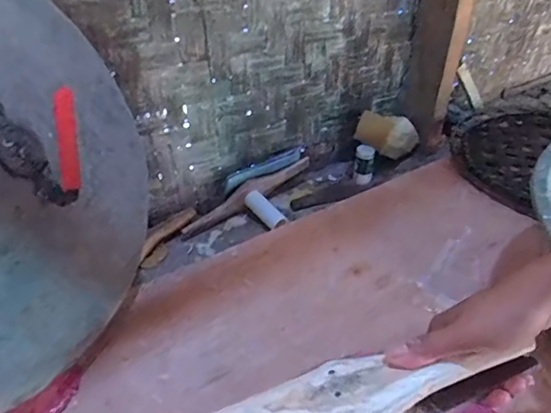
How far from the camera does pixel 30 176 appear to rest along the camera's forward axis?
18.24 inches

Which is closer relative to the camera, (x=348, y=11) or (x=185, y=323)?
(x=185, y=323)

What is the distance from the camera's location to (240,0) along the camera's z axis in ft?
2.488

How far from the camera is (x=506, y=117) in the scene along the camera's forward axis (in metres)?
0.976

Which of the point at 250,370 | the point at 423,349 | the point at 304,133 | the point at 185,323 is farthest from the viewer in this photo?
the point at 304,133

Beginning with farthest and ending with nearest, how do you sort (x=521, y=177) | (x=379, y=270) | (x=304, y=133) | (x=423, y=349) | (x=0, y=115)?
(x=304, y=133), (x=521, y=177), (x=379, y=270), (x=0, y=115), (x=423, y=349)

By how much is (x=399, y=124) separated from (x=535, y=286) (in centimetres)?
65.7

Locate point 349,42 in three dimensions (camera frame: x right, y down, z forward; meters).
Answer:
(0.136, -0.300, 0.898)

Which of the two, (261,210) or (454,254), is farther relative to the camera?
(261,210)

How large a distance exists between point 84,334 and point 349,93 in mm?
650

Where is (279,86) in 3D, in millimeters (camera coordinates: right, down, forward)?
(9, -212, 880)

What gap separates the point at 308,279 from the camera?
65.8 centimetres

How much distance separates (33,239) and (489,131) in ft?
2.675

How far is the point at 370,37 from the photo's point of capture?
919 millimetres

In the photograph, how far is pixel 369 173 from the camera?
0.924 m

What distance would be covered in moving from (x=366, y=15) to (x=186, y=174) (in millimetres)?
428

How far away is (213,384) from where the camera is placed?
544 mm

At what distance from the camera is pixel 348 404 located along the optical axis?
32.6 cm

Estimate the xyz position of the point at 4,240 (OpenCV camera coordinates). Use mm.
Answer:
(-224, 28, 446)

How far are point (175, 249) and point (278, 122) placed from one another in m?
0.293

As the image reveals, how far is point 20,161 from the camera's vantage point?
1.496 ft

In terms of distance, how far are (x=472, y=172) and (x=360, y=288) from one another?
33.0cm

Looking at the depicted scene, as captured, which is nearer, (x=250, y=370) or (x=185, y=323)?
(x=250, y=370)
